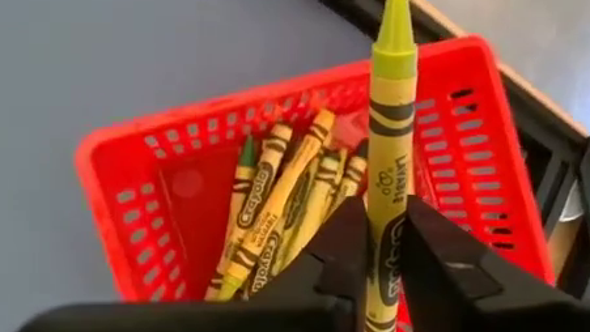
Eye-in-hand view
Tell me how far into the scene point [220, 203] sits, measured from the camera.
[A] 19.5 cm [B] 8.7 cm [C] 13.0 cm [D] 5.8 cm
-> A
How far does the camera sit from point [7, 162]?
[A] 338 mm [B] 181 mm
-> B
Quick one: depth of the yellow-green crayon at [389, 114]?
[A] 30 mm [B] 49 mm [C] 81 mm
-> C
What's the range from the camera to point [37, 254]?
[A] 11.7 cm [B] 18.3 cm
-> B
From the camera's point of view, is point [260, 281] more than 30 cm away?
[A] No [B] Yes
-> A
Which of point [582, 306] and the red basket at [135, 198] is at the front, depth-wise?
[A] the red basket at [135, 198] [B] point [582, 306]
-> B
